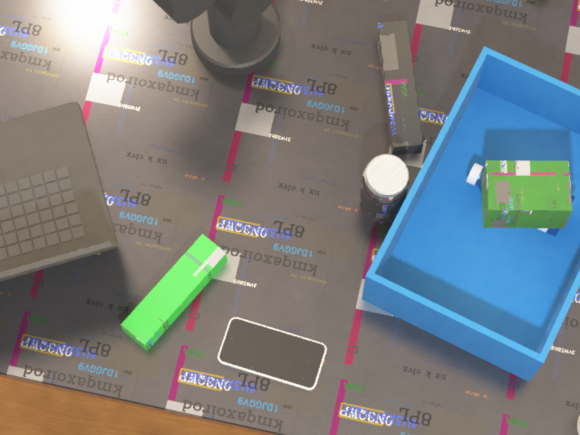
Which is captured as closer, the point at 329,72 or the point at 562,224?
the point at 562,224

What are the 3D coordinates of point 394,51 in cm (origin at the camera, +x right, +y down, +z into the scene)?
(15.5, -24.6, 205.1)

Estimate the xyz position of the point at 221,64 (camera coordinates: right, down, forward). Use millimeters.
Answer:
(-101, -226, 2048)

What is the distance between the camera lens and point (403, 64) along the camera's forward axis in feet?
6.705

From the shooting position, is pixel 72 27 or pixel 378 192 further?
pixel 72 27

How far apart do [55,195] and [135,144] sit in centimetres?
14.0

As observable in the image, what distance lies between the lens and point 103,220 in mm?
1994

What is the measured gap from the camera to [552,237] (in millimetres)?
1993

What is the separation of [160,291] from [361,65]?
0.464 meters

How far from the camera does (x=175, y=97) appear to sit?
2068 mm

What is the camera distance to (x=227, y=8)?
1.871 meters

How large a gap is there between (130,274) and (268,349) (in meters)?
0.227

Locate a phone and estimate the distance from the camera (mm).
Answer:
(272, 353), 1935 mm

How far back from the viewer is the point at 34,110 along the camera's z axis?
206.2 cm

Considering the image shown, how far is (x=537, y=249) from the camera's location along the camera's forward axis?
78.23 inches

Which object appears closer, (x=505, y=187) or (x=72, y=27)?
(x=505, y=187)

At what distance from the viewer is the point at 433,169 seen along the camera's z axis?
79.02 inches

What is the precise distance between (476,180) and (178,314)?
0.463 m
